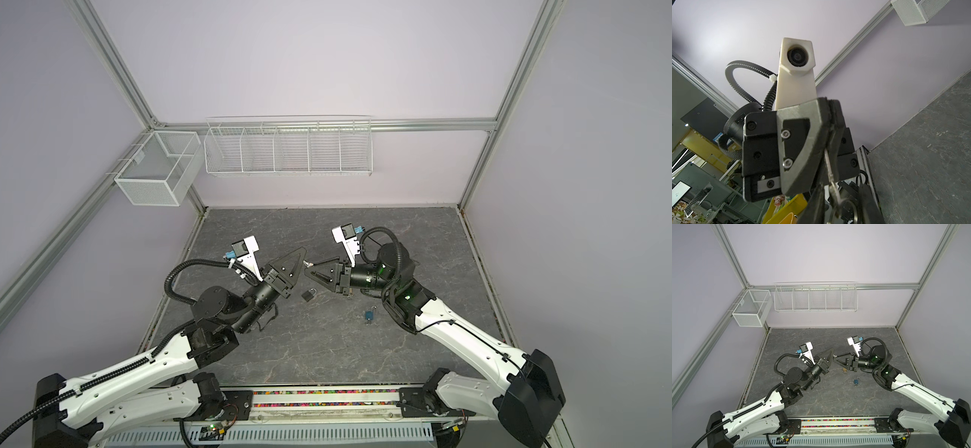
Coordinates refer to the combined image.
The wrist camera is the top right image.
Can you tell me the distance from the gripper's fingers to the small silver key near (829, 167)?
My estimate: 1.8 cm.
